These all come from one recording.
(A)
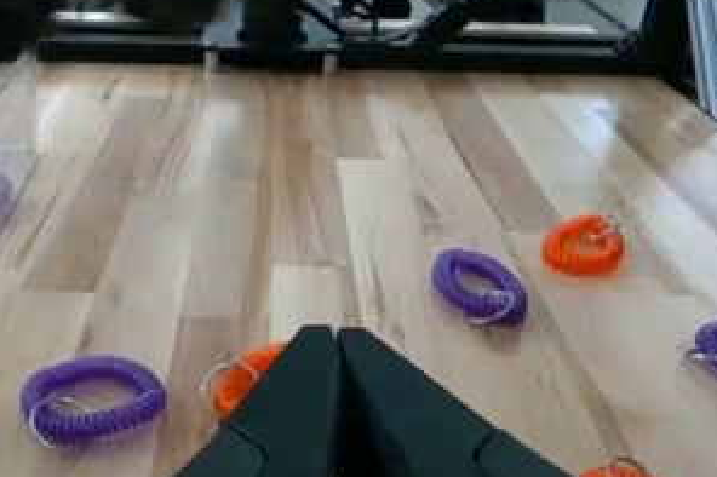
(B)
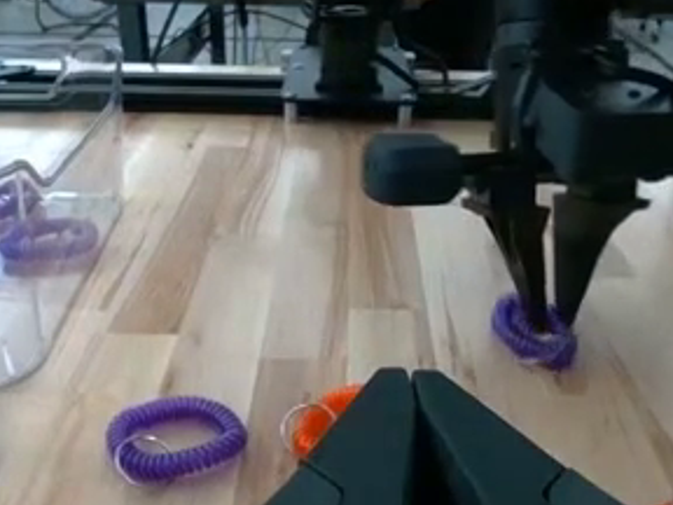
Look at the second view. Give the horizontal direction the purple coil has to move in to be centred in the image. Left.
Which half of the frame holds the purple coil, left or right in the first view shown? Left.
